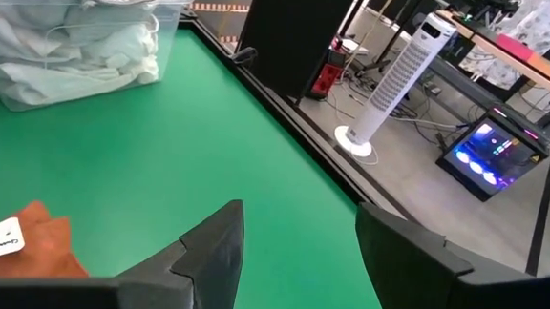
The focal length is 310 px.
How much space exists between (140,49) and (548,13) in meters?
5.26

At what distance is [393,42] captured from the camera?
303.9 cm

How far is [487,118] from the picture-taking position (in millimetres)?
2217

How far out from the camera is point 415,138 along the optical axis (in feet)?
8.67

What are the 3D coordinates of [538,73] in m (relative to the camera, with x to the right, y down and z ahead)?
(1.861, -0.570, 2.176)

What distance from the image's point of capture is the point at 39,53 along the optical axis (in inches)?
13.09

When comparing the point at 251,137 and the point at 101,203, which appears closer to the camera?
the point at 101,203

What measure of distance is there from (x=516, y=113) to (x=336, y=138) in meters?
1.47

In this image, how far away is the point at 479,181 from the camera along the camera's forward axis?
2.33 m

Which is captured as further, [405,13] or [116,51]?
[405,13]

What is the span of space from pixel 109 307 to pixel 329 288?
0.36m

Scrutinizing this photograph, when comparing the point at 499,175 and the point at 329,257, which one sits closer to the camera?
the point at 329,257

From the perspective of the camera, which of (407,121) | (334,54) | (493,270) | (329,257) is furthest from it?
(407,121)

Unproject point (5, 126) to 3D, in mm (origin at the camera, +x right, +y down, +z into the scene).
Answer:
(-305, -32, 347)

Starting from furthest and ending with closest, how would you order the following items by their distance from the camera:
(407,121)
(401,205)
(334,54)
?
(407,121)
(334,54)
(401,205)

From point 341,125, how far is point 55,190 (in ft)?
7.06

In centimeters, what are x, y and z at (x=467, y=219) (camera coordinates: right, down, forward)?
(131.1, 44.6, 208.3)

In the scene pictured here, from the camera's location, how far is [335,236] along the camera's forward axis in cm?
41.8

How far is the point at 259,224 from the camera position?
384 mm

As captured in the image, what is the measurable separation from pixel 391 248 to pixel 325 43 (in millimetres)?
2037

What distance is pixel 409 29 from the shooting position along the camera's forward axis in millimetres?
2995

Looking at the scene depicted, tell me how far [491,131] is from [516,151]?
0.20 metres

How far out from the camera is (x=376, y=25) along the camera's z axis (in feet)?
10.62
